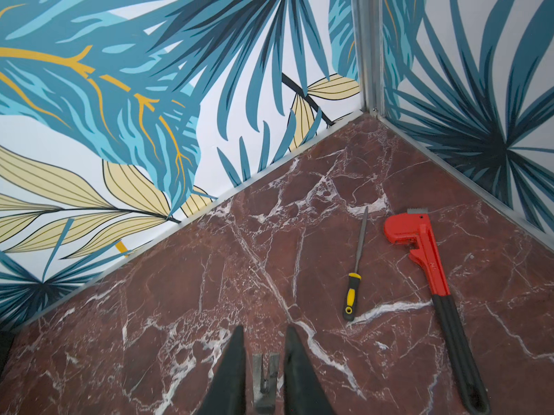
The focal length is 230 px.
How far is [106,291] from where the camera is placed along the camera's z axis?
1.720 ft

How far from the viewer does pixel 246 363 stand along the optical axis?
0.243 feet

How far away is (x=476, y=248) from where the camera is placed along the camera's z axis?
1.065 ft

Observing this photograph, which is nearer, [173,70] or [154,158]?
[173,70]

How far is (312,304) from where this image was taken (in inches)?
14.16

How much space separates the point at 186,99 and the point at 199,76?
0.045 m

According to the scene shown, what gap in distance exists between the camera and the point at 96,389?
0.409 m

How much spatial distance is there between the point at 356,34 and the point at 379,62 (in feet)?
0.223

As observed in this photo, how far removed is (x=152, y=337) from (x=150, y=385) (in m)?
0.070

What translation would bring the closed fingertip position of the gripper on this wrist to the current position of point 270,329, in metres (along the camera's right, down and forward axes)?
(-0.005, 0.125, 0.265)

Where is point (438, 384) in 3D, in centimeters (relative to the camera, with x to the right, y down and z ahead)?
(17.8, 18.3, 27.2)

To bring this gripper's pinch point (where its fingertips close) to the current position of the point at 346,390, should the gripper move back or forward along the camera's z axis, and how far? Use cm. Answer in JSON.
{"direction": "forward", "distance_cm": 20.0}

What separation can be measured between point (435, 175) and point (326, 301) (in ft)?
0.846

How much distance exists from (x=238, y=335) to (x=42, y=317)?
781mm

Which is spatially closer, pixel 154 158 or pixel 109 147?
pixel 109 147

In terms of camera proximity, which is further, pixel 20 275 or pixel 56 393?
pixel 20 275

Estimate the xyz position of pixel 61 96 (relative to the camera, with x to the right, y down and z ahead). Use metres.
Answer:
(-0.334, -0.161, 0.339)

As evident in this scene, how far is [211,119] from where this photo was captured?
1.477 ft

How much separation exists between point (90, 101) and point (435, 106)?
1.860 feet

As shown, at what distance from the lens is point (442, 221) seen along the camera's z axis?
35.5 centimetres

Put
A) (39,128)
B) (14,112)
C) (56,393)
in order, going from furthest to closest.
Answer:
(56,393)
(39,128)
(14,112)

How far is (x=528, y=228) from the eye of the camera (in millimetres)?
317

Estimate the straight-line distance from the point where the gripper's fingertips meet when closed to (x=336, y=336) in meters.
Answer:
0.273

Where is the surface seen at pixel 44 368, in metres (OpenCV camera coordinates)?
(-0.499, 0.322, 0.475)

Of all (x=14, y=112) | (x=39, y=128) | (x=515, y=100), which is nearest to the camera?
(x=515, y=100)

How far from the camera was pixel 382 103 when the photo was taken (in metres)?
0.530

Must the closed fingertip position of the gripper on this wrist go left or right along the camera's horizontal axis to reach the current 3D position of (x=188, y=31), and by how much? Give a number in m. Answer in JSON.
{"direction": "left", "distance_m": 0.132}
